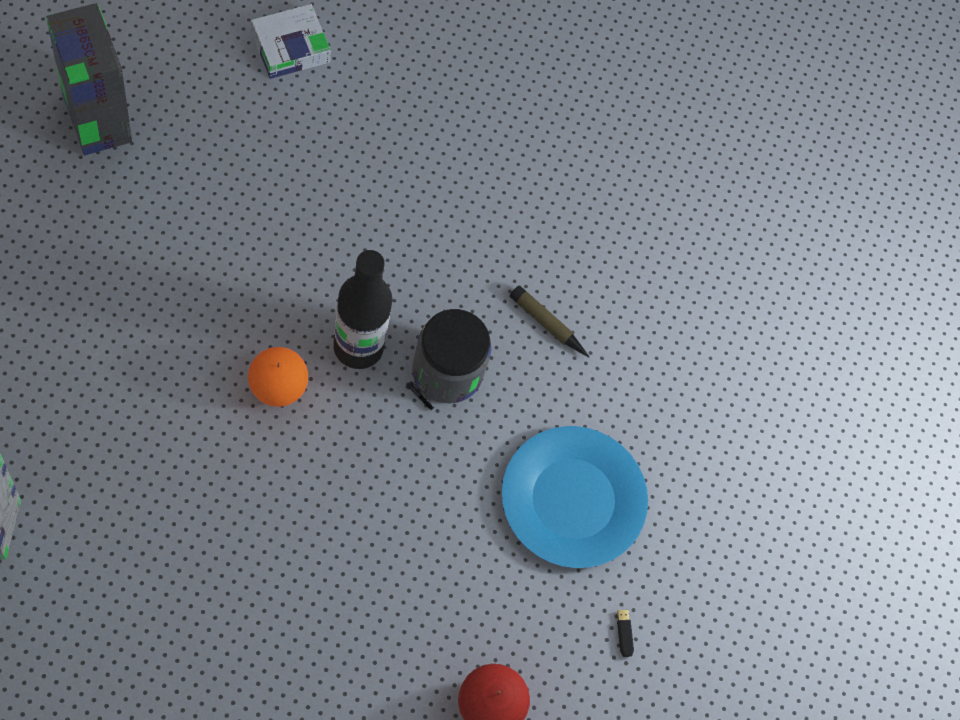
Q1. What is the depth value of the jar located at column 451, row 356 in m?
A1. 1.90 m

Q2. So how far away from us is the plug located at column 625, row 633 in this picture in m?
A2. 1.89 m

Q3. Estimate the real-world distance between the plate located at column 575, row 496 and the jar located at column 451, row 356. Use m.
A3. 0.22 m

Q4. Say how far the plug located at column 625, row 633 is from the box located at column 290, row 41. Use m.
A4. 0.84 m

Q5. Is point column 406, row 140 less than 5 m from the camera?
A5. yes

